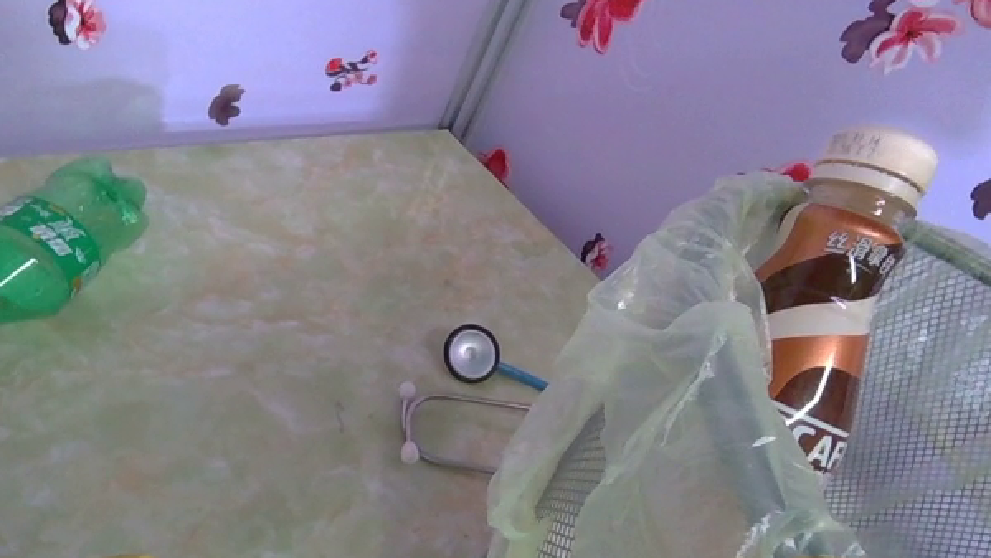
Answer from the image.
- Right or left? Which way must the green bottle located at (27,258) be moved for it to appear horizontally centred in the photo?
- Right.
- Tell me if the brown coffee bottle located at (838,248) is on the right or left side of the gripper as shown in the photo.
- Right.
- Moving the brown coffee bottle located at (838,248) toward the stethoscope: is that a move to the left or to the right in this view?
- Left.
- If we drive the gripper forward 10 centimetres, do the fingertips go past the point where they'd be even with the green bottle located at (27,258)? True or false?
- False.
